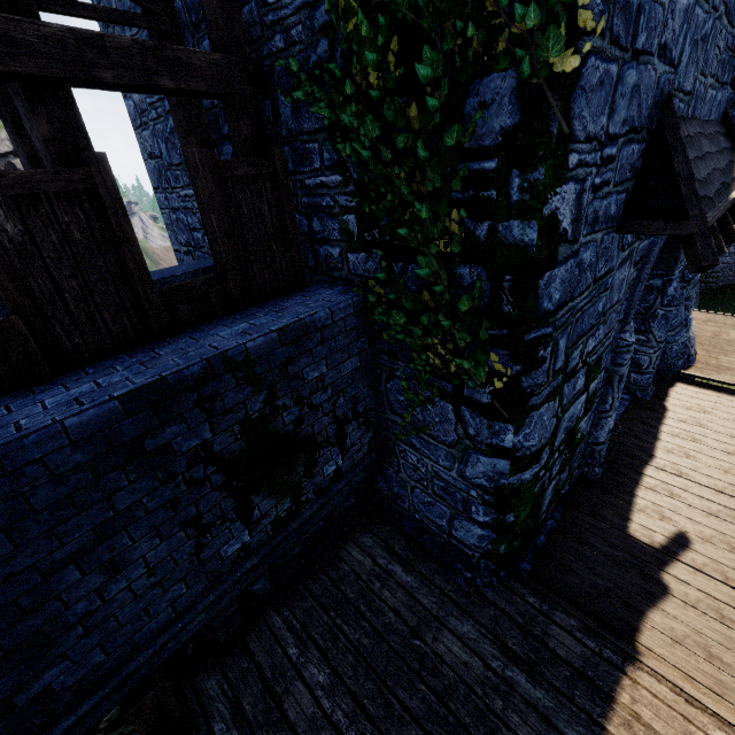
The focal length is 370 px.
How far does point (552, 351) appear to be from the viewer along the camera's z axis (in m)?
3.88

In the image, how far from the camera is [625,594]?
504 cm

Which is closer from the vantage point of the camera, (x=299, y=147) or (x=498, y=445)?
(x=498, y=445)

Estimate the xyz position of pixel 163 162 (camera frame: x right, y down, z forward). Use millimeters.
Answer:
(-4390, -4415, 7914)

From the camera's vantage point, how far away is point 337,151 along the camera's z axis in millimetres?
4203

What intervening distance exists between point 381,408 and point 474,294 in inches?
99.2

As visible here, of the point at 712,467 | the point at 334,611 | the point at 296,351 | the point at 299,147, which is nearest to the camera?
the point at 296,351

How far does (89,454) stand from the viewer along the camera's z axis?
109 inches

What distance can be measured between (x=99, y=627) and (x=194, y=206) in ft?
23.8

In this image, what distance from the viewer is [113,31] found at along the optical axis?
721cm

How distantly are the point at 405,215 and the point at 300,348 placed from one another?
1.79 m

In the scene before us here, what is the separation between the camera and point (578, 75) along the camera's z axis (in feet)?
8.72

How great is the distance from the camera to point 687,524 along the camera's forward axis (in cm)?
588

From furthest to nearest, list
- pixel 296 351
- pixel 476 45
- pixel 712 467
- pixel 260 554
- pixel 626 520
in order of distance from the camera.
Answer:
pixel 712 467 → pixel 626 520 → pixel 260 554 → pixel 296 351 → pixel 476 45

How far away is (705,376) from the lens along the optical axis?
9.09 meters

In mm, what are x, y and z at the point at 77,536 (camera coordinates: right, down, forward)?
(-2256, 1318, 2859)

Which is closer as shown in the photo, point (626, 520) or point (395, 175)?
point (395, 175)

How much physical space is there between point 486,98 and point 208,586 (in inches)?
208

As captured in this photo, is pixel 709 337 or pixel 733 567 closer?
pixel 733 567

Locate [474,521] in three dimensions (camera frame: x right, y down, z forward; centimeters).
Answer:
(146, 210, 500)

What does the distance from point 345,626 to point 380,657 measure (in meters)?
0.60

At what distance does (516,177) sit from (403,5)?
5.43ft

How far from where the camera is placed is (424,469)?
211 inches
